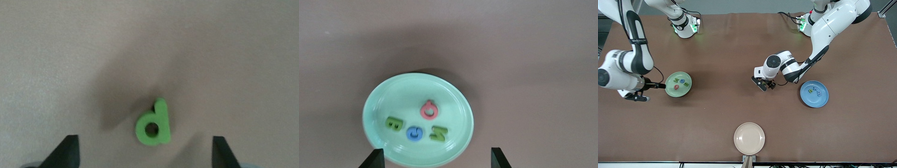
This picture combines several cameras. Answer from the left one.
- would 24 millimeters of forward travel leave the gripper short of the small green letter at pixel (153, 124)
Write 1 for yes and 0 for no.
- 0
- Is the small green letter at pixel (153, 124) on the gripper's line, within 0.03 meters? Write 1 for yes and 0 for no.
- 1
